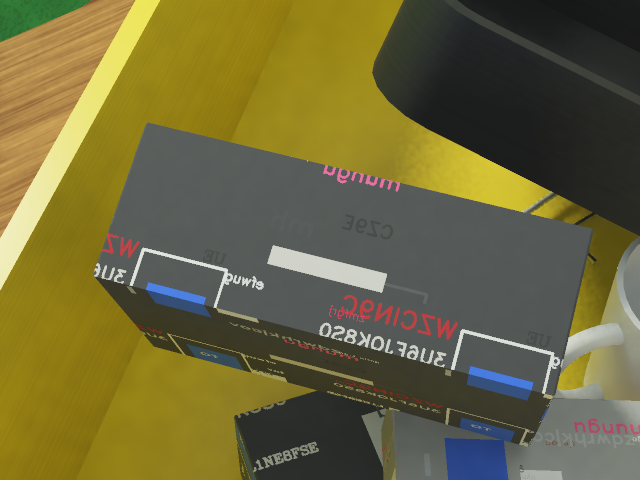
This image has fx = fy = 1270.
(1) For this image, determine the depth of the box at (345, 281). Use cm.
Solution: Close to 44.2 cm.
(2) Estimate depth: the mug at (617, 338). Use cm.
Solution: 56.9 cm.
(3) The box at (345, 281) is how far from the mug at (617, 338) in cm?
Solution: Roughly 18.0 cm in a straight line.
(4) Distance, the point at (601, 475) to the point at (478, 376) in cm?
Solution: Somewhere around 12.2 cm.
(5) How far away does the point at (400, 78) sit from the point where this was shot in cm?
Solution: About 54.7 cm.
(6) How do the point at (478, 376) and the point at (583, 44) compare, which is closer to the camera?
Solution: Closer: the point at (478, 376)
